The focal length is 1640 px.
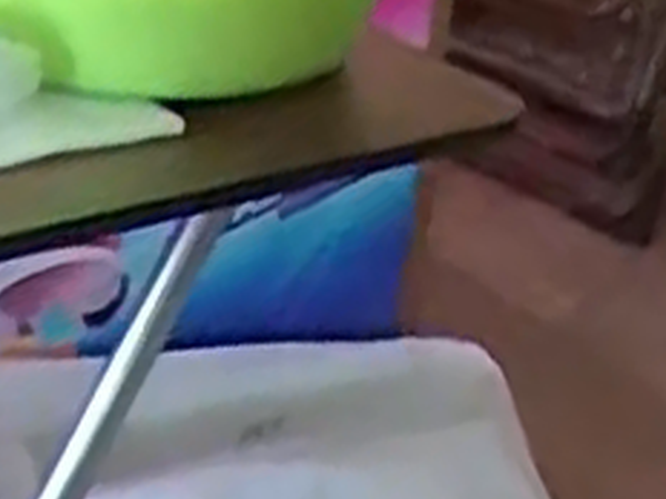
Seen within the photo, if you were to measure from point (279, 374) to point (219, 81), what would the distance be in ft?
2.484

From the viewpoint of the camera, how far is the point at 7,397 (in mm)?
1431

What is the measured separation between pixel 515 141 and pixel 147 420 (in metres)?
1.014

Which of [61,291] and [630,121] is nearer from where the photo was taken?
[61,291]

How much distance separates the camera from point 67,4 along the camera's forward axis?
2.674ft

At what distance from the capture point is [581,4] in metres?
2.597

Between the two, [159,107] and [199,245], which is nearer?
[159,107]

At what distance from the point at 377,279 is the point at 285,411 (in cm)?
20.2

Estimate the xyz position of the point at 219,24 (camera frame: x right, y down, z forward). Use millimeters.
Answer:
(-60, -119, 862)

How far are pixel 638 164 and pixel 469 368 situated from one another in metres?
0.873

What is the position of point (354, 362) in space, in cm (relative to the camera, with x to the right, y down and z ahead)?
(2.1, 11.4, 166.3)

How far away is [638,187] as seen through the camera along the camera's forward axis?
97.21 inches

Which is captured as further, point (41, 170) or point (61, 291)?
point (61, 291)

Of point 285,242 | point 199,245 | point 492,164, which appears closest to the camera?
point 199,245

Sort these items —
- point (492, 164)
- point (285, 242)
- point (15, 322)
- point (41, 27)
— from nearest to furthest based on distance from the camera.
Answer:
point (41, 27) → point (15, 322) → point (285, 242) → point (492, 164)

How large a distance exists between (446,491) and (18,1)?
0.886 m

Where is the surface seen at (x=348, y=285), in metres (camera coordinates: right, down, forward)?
(0.016, 0.038, 1.750)

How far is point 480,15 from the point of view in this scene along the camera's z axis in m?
2.579

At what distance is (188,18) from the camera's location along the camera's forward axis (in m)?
0.849

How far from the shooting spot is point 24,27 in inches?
31.67

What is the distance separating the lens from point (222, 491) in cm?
142.1

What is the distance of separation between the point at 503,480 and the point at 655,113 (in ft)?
3.372

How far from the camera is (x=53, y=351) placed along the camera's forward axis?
59.84 inches
